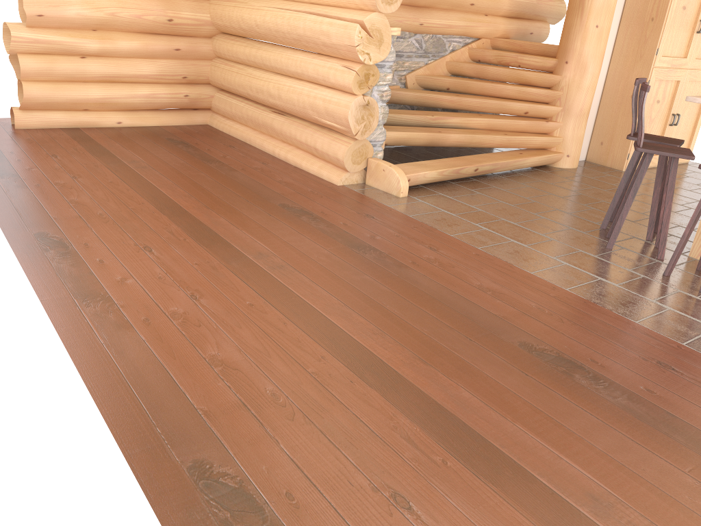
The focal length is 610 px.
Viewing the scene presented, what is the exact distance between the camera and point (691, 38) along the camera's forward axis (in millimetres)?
7831

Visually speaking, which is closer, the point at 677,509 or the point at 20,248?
the point at 677,509

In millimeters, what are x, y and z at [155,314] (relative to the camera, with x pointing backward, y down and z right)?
(-3317, 282, -1068)

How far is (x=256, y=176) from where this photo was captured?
607cm

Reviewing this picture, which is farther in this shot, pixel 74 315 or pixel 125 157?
pixel 125 157

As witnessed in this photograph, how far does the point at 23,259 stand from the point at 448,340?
2.67 m

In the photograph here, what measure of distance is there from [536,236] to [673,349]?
1.83m

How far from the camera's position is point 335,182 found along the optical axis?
608cm

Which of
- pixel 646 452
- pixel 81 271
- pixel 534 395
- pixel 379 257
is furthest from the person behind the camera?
pixel 379 257

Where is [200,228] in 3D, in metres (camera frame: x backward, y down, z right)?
(-4.59, -0.26, -1.14)

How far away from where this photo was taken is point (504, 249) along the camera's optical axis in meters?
4.81

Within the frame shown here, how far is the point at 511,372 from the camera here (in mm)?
3123

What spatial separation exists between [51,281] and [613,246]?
4.22 m

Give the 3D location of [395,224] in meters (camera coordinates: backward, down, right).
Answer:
(-5.12, -0.33, 0.38)

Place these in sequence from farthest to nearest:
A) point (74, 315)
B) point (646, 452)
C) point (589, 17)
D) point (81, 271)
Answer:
point (589, 17) > point (81, 271) > point (74, 315) > point (646, 452)

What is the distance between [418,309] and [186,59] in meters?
5.64

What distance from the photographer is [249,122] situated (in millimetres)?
7431

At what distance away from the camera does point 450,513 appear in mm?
2195

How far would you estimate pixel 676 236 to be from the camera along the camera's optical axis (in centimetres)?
557

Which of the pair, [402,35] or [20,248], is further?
[402,35]

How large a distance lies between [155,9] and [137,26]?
0.93 ft

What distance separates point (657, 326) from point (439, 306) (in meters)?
1.37

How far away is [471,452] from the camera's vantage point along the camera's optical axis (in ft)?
8.25
